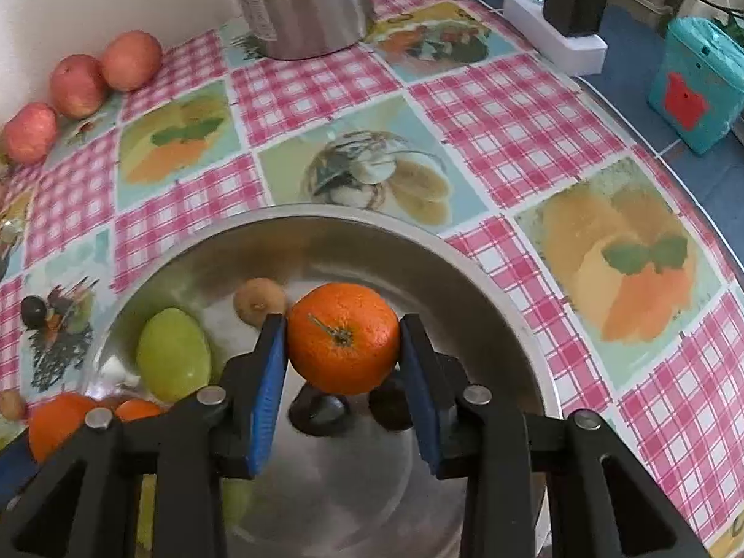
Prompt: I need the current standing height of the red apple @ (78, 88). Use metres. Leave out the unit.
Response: 0.064

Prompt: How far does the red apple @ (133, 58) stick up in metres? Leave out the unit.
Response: 0.055

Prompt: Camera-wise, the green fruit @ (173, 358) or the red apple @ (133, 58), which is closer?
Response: green fruit

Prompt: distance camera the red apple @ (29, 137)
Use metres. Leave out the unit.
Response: 0.315

